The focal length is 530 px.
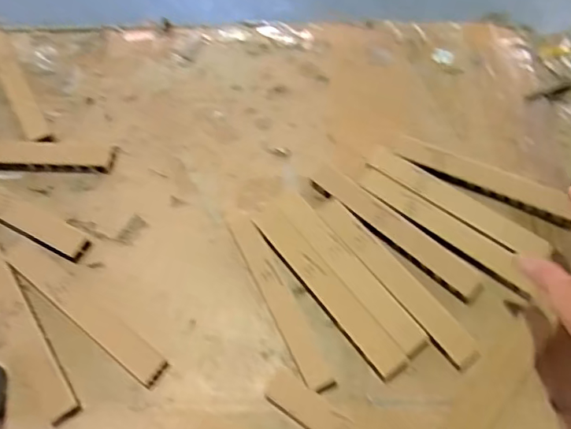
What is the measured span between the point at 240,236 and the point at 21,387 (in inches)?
9.57

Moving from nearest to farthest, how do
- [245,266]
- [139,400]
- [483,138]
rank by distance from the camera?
[139,400], [245,266], [483,138]

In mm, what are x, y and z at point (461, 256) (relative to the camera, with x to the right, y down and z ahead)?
(175, 42, 523)

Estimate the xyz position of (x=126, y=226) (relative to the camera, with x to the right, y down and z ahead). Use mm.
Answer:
(-169, 13, 560)

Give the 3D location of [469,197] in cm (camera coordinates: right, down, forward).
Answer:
(19.1, -1.8, 54.9)

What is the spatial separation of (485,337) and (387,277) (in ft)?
0.336

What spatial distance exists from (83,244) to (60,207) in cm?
5.5

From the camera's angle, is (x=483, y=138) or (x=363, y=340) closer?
(x=363, y=340)

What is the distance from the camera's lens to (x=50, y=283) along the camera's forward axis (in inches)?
20.48

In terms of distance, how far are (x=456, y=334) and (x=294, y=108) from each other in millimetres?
311

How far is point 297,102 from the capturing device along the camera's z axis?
631 mm

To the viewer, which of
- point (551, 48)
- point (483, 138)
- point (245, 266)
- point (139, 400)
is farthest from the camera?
point (551, 48)

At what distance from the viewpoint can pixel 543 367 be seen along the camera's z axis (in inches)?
18.86

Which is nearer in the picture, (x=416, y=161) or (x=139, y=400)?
(x=139, y=400)

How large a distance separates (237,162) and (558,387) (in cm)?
38.4

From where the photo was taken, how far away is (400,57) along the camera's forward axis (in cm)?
65.1

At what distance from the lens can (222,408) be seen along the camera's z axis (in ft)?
1.560

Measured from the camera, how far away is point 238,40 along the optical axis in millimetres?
687

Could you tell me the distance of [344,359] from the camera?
0.486 metres

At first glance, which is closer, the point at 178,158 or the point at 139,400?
the point at 139,400

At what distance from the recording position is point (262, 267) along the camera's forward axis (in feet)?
1.711

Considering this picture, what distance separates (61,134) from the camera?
24.21 inches

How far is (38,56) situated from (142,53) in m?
0.134
